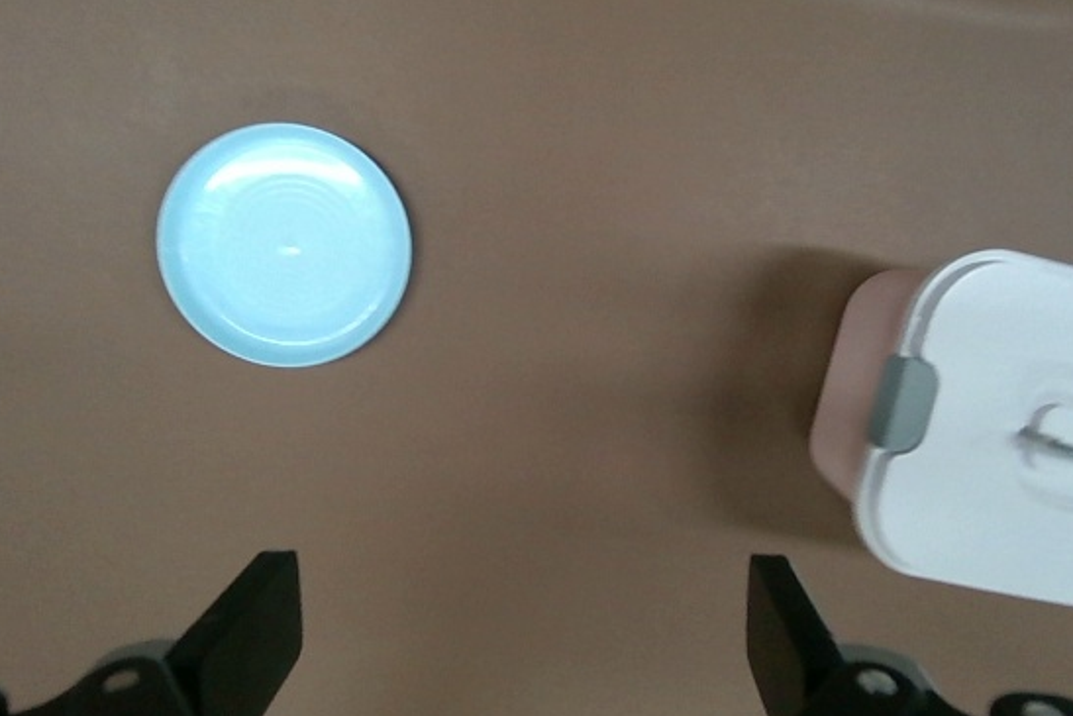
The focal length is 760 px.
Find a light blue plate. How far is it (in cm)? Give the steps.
Location: (283, 238)
Edges: (157, 245), (410, 245)
Apparent span = 410 - 157 = 253 px
Actual span: about 18.8 cm
Depth = focal length * actual span / apparent span = 760 * 18.8 / 253 = 56.5 cm
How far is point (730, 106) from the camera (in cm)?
63.1
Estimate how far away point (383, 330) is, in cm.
61.4
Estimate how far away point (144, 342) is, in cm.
58.9
